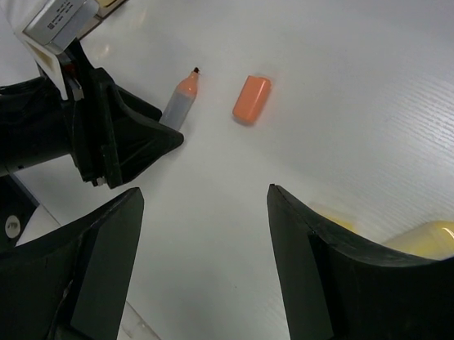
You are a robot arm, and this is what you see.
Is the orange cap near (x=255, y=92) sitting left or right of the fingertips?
right
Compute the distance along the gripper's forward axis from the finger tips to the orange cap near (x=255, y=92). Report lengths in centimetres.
14.3
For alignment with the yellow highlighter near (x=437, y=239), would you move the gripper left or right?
right
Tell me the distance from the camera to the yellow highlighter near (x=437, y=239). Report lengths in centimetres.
22.0
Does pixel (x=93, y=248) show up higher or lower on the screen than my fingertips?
lower
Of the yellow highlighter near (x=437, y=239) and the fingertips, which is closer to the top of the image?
the fingertips
